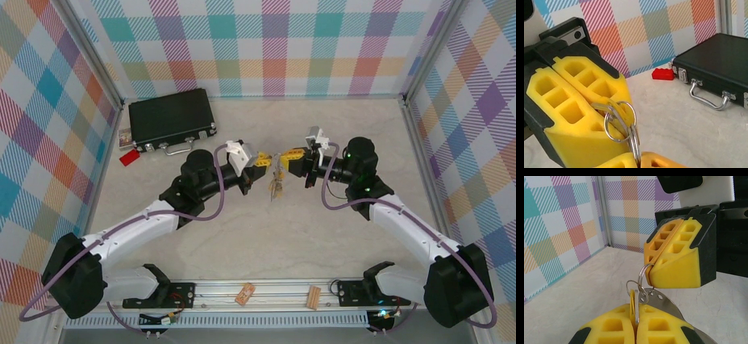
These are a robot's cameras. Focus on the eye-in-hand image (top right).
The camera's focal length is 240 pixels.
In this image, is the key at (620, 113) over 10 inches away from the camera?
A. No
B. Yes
A. No
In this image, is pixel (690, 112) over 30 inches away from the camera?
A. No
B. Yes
A. No
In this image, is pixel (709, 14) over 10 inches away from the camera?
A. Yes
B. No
A. Yes
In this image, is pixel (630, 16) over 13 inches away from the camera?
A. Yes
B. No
A. Yes
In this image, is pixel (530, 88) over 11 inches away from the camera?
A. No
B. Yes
A. No
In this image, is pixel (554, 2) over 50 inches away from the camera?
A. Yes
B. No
B. No
